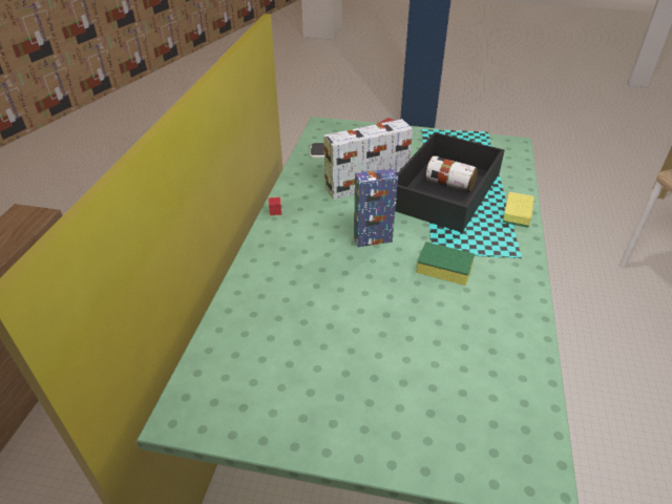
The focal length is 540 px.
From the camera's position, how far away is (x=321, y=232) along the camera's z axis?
1.285 meters

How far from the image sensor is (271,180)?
179.2 cm

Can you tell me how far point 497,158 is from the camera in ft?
4.570

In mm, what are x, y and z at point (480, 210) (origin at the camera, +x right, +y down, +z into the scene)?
(361, -104, 1345)

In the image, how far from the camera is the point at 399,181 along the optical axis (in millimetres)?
1350

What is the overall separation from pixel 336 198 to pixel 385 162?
0.157 meters

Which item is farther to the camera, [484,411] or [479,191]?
[479,191]

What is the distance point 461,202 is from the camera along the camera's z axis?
4.488ft

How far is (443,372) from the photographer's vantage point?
0.975 meters

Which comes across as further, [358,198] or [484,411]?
[358,198]

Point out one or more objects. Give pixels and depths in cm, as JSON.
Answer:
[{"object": "sponge", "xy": [519, 209], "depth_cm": 129.7}, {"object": "box", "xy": [363, 153], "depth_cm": 133.4}, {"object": "can", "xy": [450, 173], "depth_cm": 137.4}]

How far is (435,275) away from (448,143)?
1.623 ft

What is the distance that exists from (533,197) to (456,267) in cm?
35.4

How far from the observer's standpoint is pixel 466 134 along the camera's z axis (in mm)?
1641

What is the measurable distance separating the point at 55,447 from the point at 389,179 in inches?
53.25

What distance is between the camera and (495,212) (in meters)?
1.338

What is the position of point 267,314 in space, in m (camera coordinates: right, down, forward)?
(-0.137, 0.125, 1.085)
